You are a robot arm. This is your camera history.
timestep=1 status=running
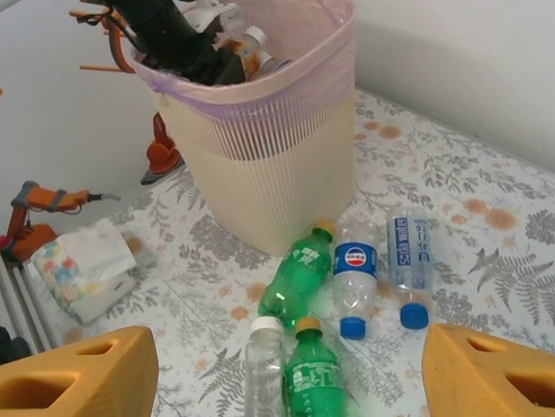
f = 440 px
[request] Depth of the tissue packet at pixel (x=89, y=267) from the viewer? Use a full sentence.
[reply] Along the camera's viewing axis, the tissue packet at pixel (x=89, y=267) is 634 millimeters out.
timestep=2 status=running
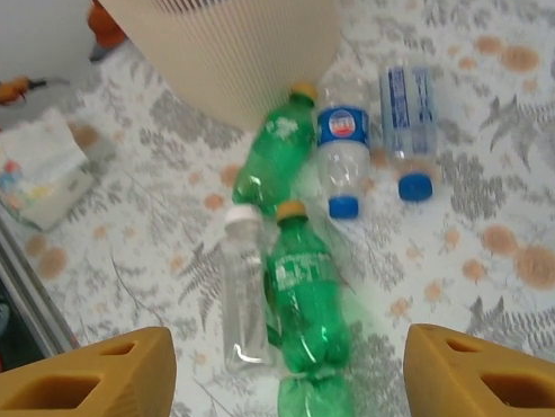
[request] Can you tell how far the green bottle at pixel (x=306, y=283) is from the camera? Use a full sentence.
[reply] Along the camera's viewing axis, the green bottle at pixel (x=306, y=283) is 390 millimeters out.
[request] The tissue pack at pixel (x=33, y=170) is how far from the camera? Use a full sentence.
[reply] The camera is separated from the tissue pack at pixel (x=33, y=170) by 535 millimeters.
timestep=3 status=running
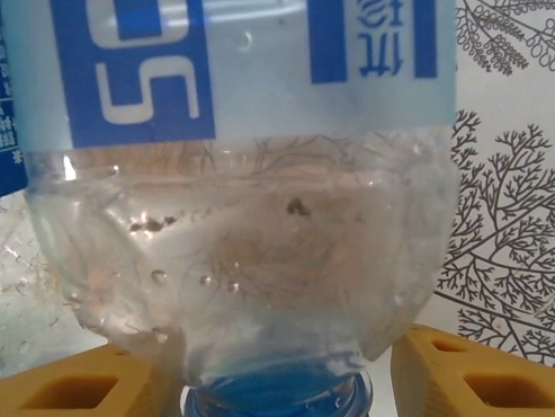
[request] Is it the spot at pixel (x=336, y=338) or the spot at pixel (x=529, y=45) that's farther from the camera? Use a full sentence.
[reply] In this photo, of the spot at pixel (x=336, y=338) and the spot at pixel (x=529, y=45), the more distant one is the spot at pixel (x=529, y=45).
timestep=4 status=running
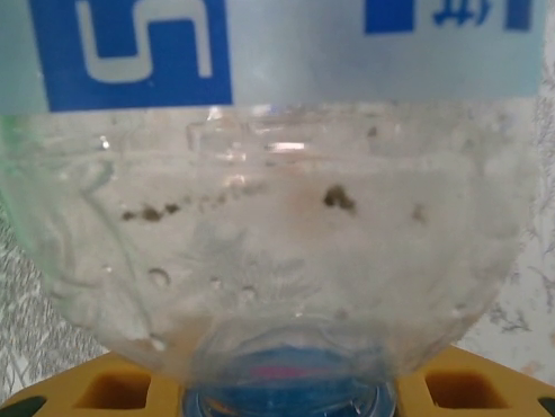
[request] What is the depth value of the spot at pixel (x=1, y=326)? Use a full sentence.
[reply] From the viewpoint of this photo, the spot at pixel (x=1, y=326) is 225 millimeters away.
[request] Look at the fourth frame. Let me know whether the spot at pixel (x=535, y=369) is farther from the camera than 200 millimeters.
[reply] yep
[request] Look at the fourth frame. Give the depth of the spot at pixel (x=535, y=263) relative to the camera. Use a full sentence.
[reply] The distance from the camera to the spot at pixel (x=535, y=263) is 383 millimeters.
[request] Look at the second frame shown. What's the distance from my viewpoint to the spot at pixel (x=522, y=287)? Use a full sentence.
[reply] The range from the camera to the spot at pixel (x=522, y=287) is 399 millimeters.
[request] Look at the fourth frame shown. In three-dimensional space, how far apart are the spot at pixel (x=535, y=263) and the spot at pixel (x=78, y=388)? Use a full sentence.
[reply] The straight-line distance between the spot at pixel (x=535, y=263) and the spot at pixel (x=78, y=388) is 408 millimeters.
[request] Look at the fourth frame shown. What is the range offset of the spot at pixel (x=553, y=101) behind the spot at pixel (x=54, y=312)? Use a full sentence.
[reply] From the viewpoint, the spot at pixel (x=553, y=101) is farther than the spot at pixel (x=54, y=312) by approximately 162 millimeters.
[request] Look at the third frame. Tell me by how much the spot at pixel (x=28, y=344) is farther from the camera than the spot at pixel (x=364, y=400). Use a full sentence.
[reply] The spot at pixel (x=28, y=344) is more remote from the camera than the spot at pixel (x=364, y=400) by 29 millimeters.
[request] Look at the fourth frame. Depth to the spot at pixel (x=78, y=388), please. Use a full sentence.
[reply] The range from the camera to the spot at pixel (x=78, y=388) is 65 millimeters.
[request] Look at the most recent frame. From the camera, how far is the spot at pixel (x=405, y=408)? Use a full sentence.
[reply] Looking through the camera, the spot at pixel (x=405, y=408) is about 61 millimeters away.
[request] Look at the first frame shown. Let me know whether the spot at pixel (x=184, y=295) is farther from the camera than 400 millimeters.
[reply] yep
